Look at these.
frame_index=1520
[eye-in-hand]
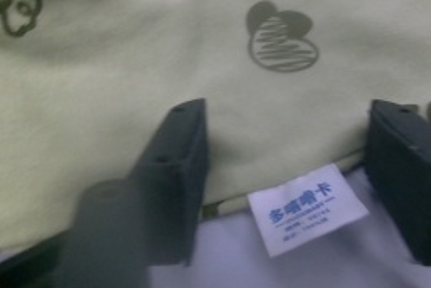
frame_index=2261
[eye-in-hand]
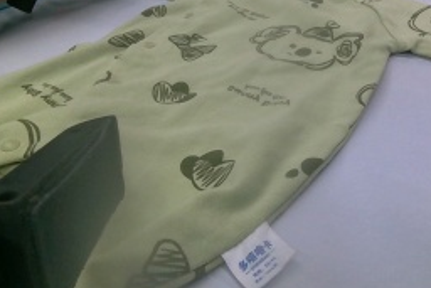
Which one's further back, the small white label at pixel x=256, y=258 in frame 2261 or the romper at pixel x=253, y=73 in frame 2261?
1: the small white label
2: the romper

2

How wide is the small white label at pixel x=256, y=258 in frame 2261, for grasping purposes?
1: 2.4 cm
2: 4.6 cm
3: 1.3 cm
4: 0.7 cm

1

